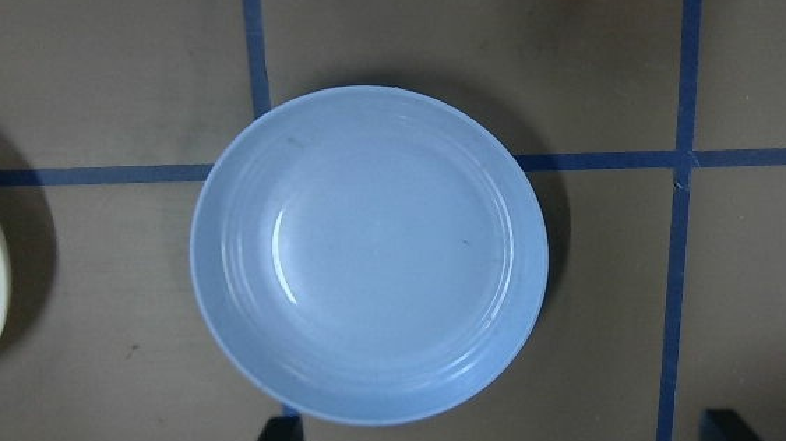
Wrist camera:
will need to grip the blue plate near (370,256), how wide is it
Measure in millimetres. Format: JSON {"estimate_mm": 201}
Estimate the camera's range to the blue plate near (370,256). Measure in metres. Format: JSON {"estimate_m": 0.385}
